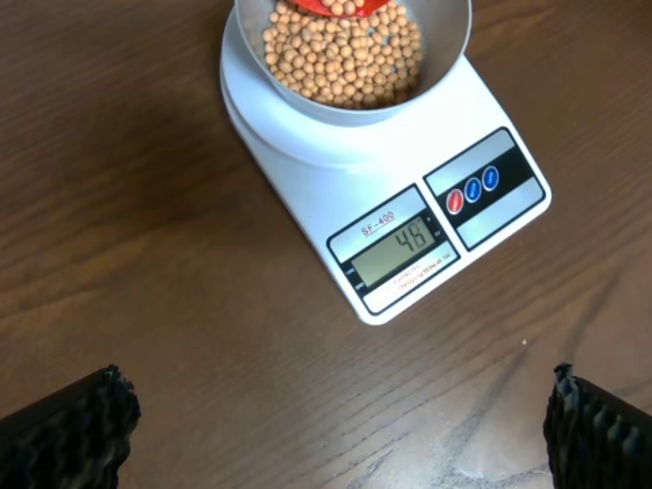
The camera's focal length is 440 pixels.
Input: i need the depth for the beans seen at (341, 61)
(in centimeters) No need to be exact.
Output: 25
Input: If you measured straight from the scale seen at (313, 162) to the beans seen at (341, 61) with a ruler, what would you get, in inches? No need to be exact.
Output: 2
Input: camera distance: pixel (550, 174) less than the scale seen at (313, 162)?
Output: no
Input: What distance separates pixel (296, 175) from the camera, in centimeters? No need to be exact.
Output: 27
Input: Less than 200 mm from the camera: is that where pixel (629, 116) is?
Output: no
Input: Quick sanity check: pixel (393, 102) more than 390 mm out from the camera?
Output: no
